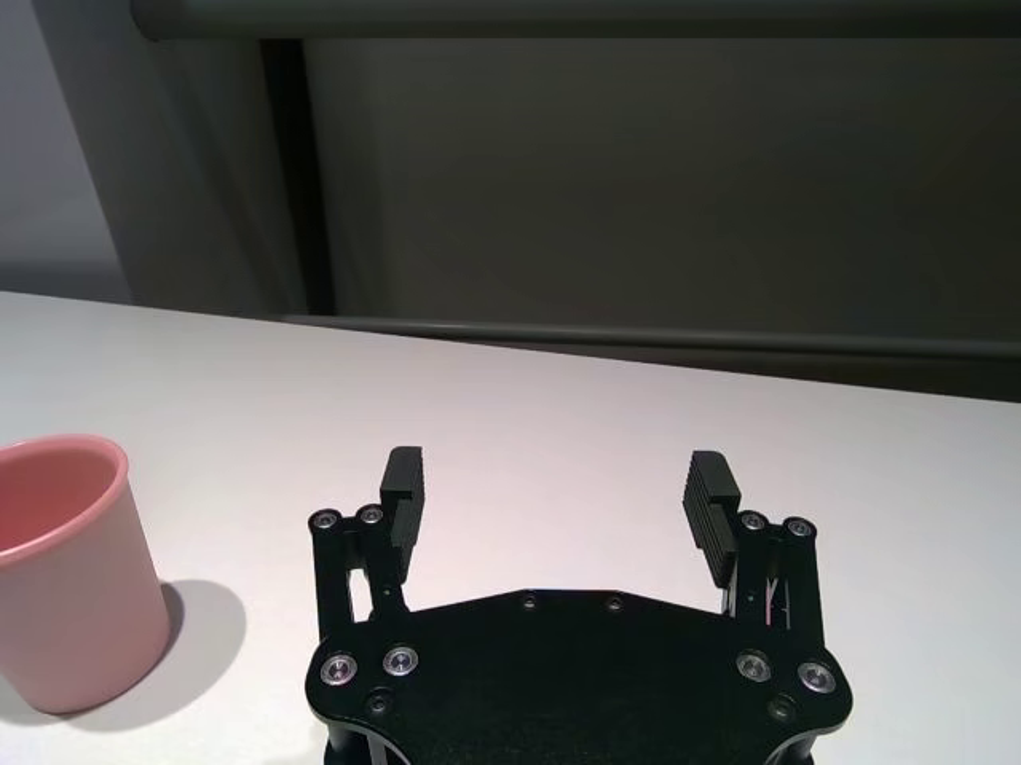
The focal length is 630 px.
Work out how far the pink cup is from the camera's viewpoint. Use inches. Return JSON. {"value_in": 8.2}
